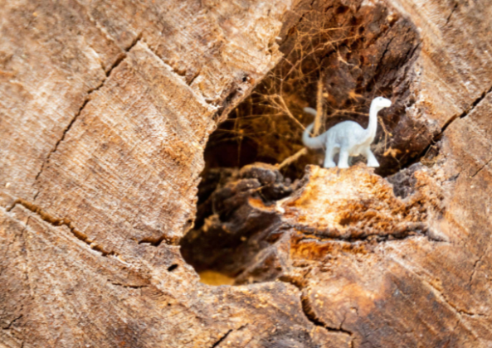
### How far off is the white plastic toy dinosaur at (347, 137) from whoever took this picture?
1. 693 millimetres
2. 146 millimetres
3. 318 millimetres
2

